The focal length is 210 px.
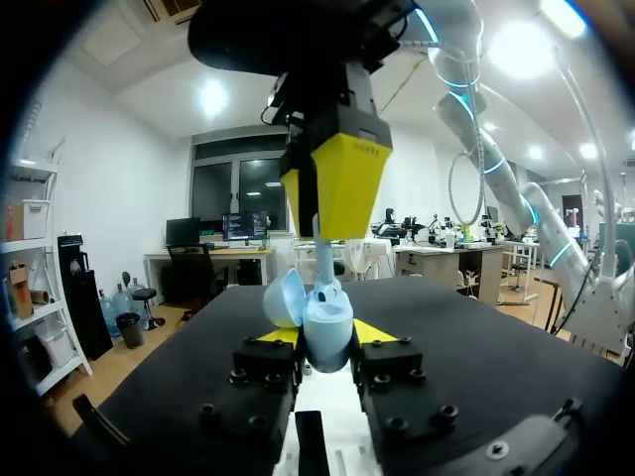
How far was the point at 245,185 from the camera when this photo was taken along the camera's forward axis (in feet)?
9.06

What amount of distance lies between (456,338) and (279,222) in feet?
8.92

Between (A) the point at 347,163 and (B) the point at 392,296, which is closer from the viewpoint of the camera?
(A) the point at 347,163

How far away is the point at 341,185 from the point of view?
0.226 feet

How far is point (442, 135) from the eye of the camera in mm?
2635

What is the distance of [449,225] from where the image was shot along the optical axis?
7.331ft

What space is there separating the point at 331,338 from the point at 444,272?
1716mm

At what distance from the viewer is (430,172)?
2.65 m

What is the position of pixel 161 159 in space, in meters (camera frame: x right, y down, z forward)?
(-2.287, -1.151, 2.033)

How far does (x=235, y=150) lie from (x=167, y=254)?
1.84 meters

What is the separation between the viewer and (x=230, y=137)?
2.60 m

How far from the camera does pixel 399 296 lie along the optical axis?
0.52 m

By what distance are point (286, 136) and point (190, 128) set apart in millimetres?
1485

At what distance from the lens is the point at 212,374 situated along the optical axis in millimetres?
203

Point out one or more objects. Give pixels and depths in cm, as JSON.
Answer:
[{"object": "white earbud", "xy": [324, 260], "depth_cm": 9.2}]

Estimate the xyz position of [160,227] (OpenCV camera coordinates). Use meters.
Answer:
(-2.181, -0.195, 2.090)

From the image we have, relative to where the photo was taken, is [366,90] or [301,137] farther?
[301,137]

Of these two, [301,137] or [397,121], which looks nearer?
[301,137]
